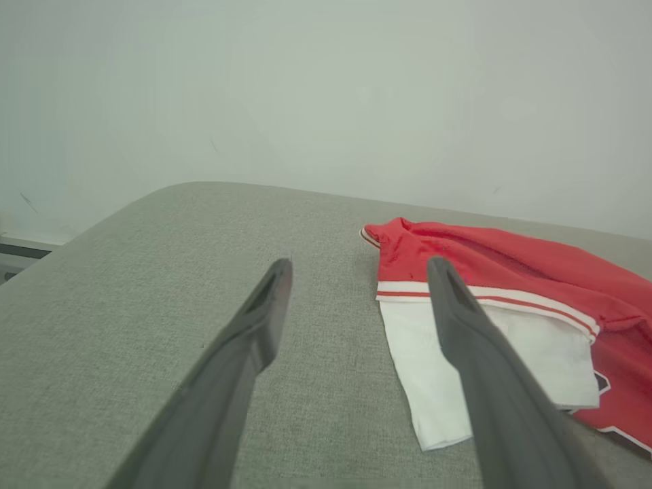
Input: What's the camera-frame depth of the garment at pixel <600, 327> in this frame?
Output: That's 0.204 meters.
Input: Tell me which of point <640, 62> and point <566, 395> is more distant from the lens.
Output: Point <640, 62> is further away.
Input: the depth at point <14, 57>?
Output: That's 0.655 meters.
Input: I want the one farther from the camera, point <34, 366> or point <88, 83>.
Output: Probably point <88, 83>.
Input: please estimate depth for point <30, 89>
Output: The depth is 0.677 meters.
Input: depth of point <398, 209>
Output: Depth: 0.469 meters.
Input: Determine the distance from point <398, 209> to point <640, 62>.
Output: Roughly 0.517 meters in a straight line.
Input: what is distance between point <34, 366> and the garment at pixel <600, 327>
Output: Roughly 0.386 meters.
